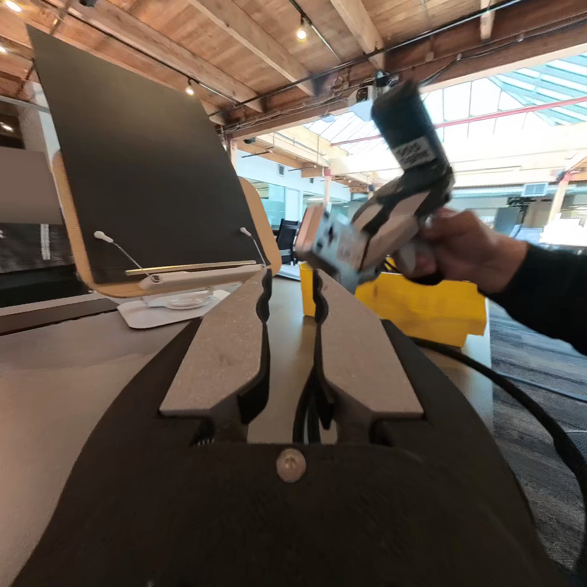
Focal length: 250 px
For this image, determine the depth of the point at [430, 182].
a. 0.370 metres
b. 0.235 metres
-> b. 0.235 metres
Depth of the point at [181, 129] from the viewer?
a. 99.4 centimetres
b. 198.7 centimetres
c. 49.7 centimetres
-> c. 49.7 centimetres
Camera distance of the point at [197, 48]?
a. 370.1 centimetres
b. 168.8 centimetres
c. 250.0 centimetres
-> a. 370.1 centimetres
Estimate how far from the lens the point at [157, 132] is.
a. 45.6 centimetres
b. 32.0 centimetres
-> a. 45.6 centimetres
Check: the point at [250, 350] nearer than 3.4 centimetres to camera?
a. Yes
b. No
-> b. No
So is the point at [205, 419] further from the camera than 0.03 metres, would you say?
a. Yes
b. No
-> a. Yes
